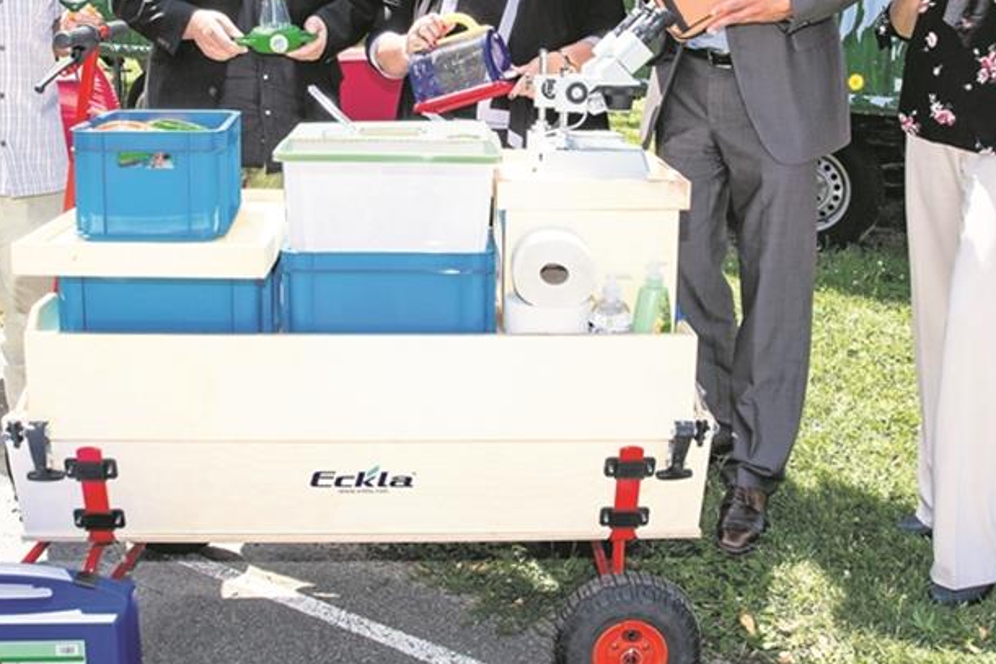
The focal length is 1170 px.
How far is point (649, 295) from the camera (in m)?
2.336
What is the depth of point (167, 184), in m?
2.254
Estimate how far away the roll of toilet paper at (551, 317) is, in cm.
230.5
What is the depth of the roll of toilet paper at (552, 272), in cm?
228.9
